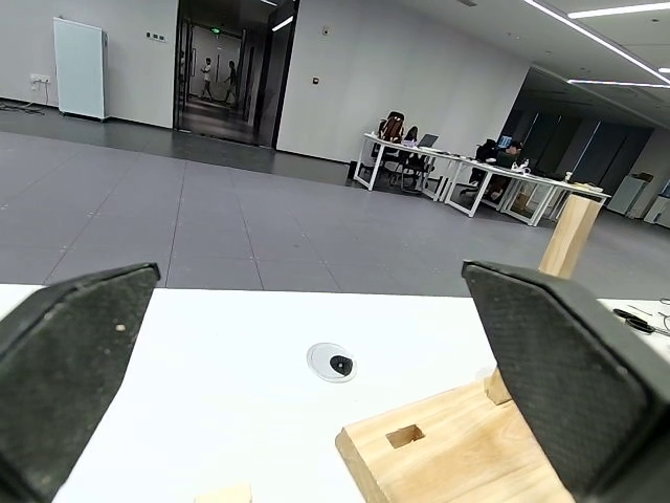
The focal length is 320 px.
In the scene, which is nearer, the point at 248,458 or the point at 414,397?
the point at 248,458

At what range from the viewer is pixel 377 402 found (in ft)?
1.087

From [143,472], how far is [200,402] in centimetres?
6.7

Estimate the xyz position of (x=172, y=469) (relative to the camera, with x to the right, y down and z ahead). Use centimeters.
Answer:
(-11.4, 15.0, 23.0)

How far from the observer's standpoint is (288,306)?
45.3cm

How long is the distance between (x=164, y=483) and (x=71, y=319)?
0.222 m

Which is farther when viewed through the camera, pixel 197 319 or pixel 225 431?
pixel 197 319

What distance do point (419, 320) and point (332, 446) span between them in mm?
279

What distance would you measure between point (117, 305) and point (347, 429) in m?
0.244

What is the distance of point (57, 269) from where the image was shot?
4.575ft

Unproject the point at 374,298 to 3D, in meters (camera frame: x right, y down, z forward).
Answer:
(0.075, 0.061, 0.538)

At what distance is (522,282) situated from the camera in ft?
0.227

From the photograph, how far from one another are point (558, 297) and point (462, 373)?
0.395 m

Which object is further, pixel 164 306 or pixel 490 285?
pixel 164 306

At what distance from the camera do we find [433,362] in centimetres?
41.9

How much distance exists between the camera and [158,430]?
254mm

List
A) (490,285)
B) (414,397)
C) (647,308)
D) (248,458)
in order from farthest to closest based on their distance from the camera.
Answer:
(647,308) → (414,397) → (248,458) → (490,285)

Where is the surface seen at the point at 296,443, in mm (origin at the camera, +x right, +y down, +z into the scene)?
(-28, 154, 270)

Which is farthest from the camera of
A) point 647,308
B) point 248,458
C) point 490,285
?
point 647,308

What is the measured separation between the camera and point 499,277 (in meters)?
0.076

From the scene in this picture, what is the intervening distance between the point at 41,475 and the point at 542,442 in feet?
0.308

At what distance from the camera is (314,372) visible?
349mm

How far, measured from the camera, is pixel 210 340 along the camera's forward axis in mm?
358
